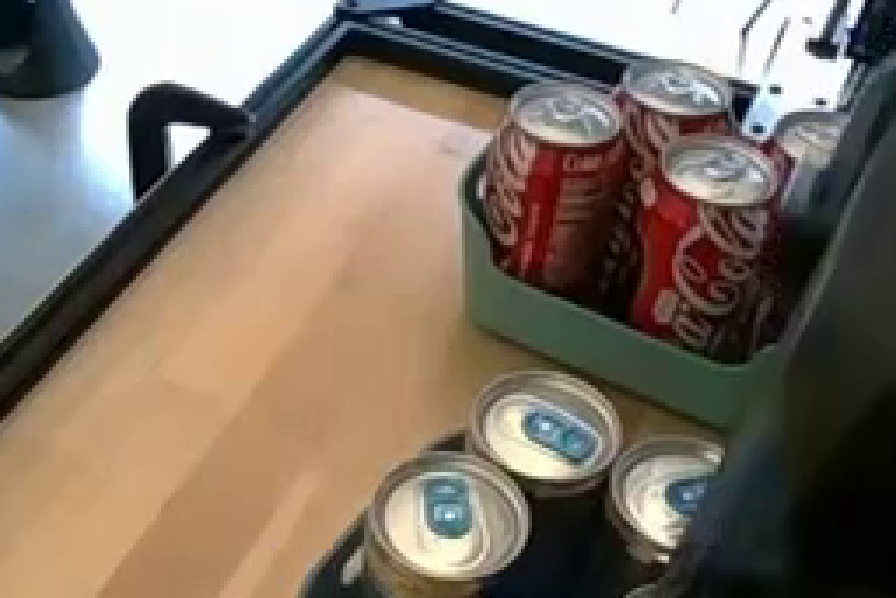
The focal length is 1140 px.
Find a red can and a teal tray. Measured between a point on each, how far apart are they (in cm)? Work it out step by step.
Red can: pixel (708, 194), depth: about 52.2 cm
Teal tray: pixel (701, 386), depth: about 56.8 cm
Gap across the image: about 8.7 cm
Depth gap = 56.8 - 52.2 = 4.6 cm
Straight-line distance = sqrt(gap across the image^2 + depth gap^2) = sqrt(8.7^2 + 4.6^2) = 9.8 cm
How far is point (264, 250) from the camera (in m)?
0.68
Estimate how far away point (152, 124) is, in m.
0.72
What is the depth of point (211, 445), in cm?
56.8
